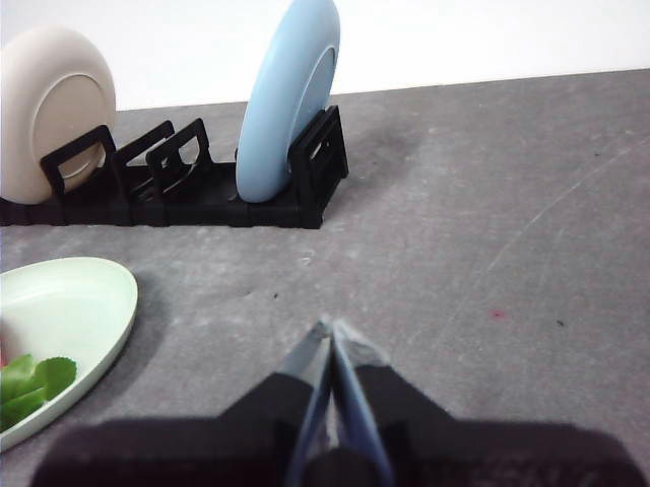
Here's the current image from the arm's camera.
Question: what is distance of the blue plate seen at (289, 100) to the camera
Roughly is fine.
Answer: ~35 cm

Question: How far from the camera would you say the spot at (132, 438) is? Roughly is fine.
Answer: ~5 cm

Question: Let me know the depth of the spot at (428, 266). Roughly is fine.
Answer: ~35 cm

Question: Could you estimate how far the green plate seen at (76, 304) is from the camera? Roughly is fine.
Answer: ~38 cm

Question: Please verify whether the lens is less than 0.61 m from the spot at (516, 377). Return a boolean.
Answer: true

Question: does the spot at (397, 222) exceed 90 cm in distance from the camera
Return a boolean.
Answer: false

